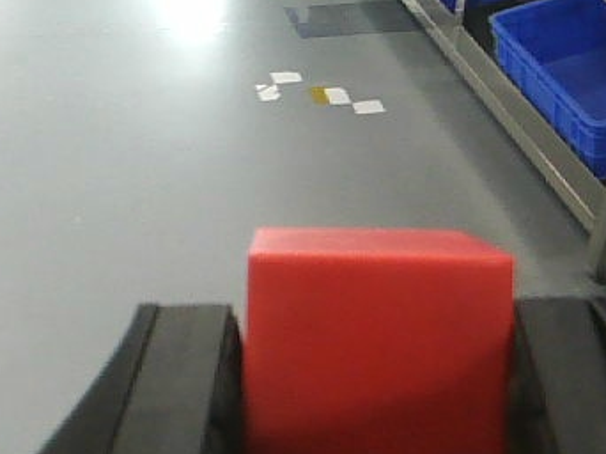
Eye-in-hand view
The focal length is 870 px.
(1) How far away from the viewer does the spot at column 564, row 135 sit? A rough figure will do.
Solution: 1.6 metres
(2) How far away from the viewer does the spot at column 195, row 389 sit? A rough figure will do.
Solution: 0.1 metres
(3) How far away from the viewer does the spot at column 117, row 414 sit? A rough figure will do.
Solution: 0.1 metres
